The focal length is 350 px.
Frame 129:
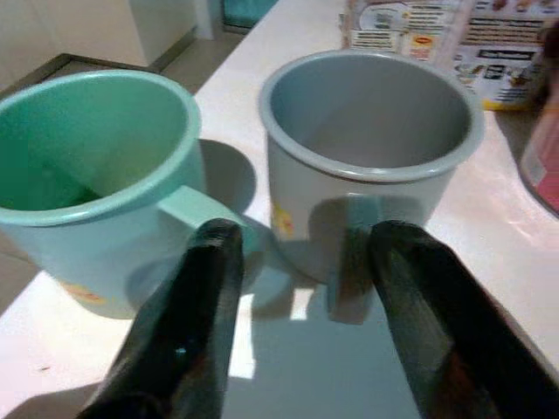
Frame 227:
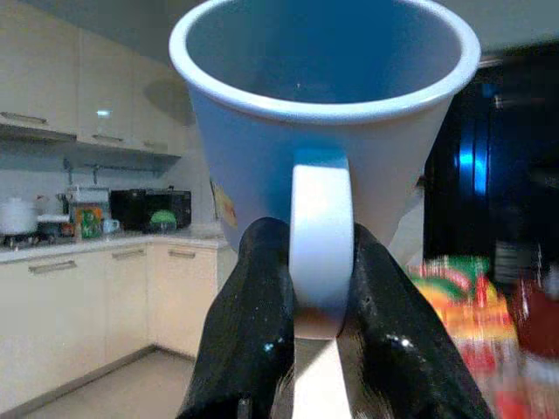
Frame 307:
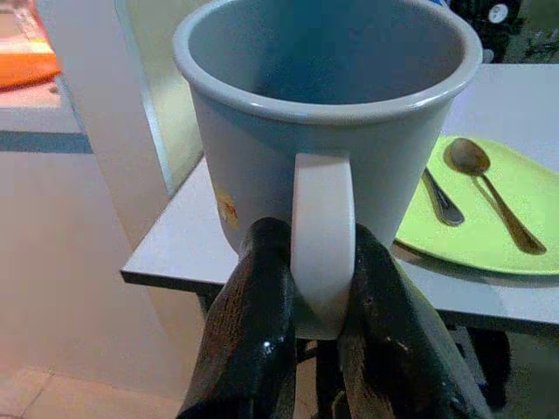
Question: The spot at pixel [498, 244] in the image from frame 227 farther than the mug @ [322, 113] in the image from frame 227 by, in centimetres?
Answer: My estimate is 40.3 cm.

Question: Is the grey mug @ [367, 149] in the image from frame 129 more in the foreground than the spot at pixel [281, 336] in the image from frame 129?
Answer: no

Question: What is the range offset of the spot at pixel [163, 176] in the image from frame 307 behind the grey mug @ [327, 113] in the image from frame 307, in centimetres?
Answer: Around 34.7 cm, I think.

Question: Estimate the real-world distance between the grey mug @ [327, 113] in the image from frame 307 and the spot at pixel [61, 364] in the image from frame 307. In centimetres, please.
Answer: The distance is about 110.3 cm.

